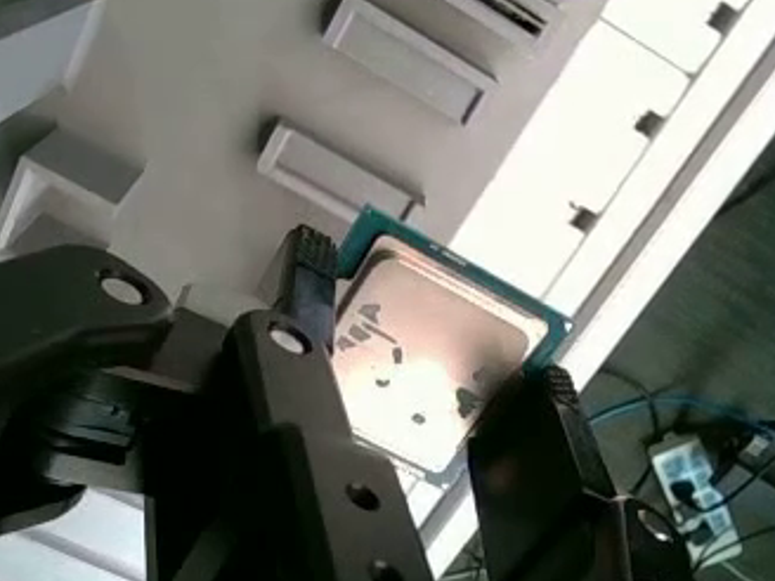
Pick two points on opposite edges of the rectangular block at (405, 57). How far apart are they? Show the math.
Actual size ≈ 5.5 cm
Endpoints: (333, 14), (480, 103)
Size in the image = √((480 - 333)² + (103 - 14)²) = 172 px
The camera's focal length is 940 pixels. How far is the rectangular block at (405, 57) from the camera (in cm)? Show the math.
Distance from the camera = focal length · actual size / size in the image = 940 · 5.5 / 172 = 30.1 cm
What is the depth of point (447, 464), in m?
0.157
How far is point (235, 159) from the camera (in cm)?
32.7
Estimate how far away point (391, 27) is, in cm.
29.5
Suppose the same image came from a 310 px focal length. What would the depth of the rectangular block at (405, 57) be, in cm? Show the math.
Distance from the camera = focal length · actual size / size in the image = 310 · 5.5 / 172 = 9.9 cm
